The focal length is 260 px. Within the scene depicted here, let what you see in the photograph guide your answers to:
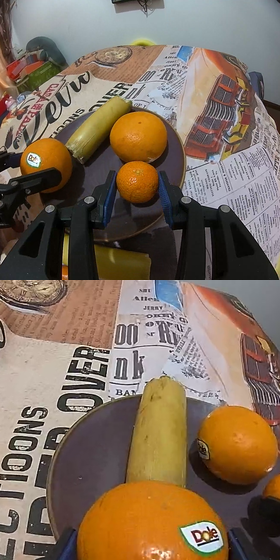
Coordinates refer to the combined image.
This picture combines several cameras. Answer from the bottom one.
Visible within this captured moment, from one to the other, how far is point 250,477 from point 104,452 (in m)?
0.106

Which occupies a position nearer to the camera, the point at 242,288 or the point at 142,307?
the point at 142,307

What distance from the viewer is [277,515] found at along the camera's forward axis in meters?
0.136

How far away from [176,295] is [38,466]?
1.293 feet

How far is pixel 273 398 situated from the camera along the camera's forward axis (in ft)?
0.984

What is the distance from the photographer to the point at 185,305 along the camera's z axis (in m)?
0.420

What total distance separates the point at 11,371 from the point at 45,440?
10.5cm

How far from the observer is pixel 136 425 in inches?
6.97

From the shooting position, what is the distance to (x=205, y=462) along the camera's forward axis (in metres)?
0.179

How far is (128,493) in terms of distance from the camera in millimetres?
109

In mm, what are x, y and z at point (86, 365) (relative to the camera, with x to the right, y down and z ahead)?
(-57, -59, 273)

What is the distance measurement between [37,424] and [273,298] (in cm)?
170.4

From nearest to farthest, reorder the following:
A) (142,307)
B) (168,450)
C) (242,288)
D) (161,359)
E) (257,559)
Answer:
(257,559) < (168,450) < (161,359) < (142,307) < (242,288)

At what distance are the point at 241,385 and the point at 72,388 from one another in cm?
19.3

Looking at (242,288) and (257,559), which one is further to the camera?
(242,288)

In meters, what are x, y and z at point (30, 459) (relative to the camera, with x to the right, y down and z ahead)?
(-0.079, 0.026, 0.173)

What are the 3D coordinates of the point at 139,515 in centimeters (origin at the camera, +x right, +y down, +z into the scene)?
(-0.1, 3.7, 9.7)

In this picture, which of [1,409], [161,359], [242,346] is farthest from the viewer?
[242,346]

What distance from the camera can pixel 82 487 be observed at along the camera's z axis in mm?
153

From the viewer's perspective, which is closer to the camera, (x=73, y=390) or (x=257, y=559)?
(x=257, y=559)

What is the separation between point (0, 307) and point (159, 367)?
8.83 inches

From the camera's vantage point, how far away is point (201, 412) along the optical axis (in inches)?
8.86

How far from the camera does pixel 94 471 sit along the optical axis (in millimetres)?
165
